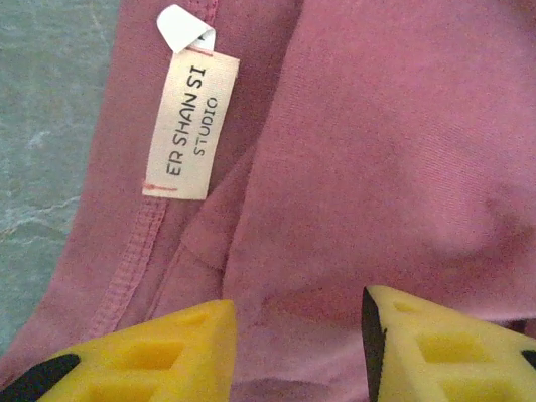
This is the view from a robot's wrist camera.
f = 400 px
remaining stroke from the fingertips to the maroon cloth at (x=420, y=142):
1.2 inches.
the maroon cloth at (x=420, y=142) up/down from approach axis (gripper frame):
Up by 1.2 inches.
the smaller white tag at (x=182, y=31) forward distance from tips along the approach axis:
1.3 inches.
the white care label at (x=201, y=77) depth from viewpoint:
4.0 inches.
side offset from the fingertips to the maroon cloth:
Right by 1.3 inches.
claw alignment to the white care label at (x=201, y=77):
Left by 1.0 inches; up by 1.9 inches.
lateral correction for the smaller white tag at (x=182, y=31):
Left.
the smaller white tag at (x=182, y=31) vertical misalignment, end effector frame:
Up by 2.3 inches.
